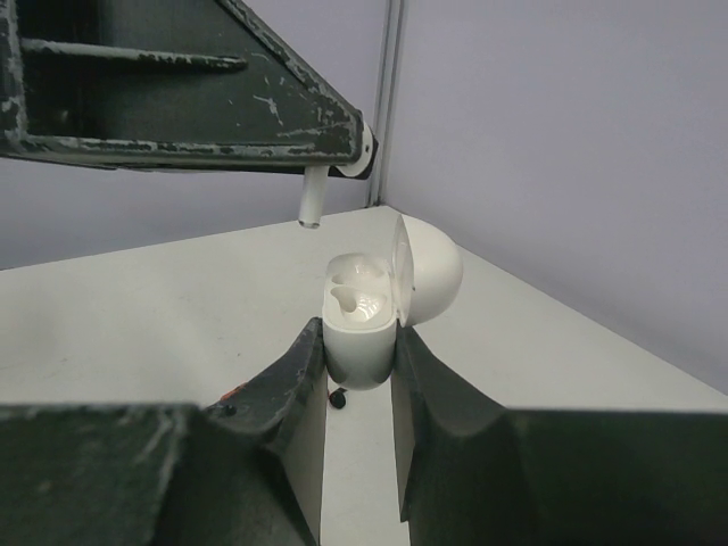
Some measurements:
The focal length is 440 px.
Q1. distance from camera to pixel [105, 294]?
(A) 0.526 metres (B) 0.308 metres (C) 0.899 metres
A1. A

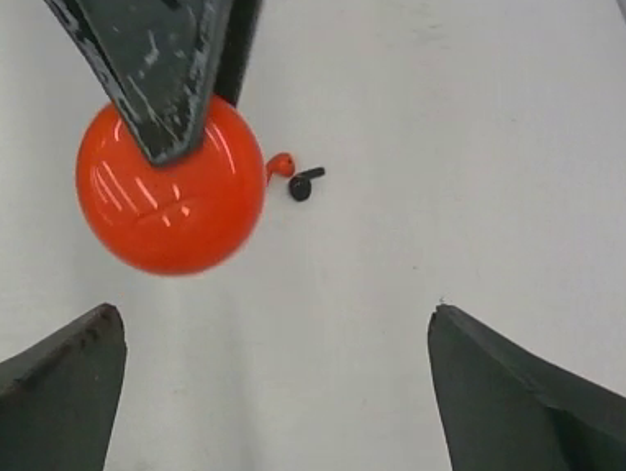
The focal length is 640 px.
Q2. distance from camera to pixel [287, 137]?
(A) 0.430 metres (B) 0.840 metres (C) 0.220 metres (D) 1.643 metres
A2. A

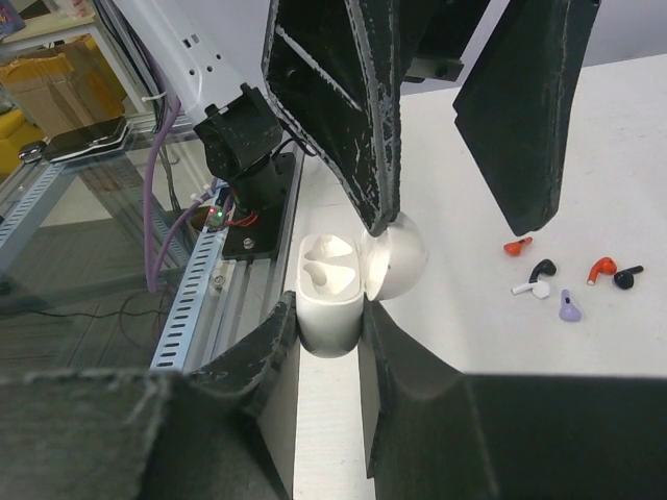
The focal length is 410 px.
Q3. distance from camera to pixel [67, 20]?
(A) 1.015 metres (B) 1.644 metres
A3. B

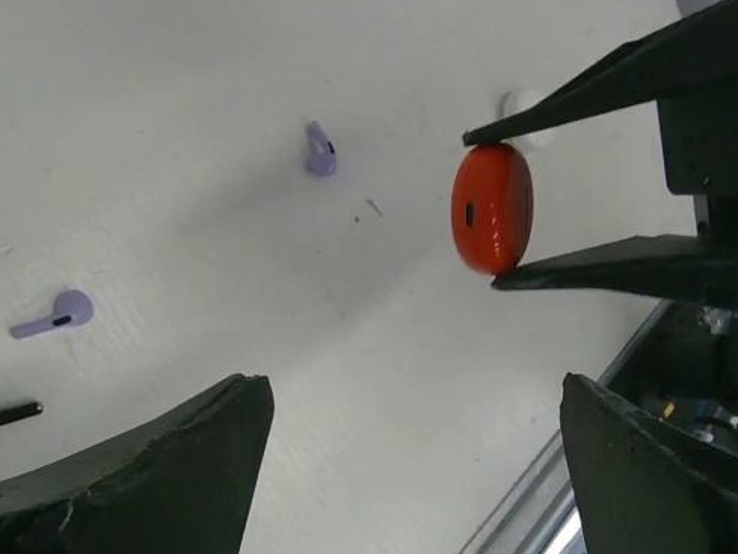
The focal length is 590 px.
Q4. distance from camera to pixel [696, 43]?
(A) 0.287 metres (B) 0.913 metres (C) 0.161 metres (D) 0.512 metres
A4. C

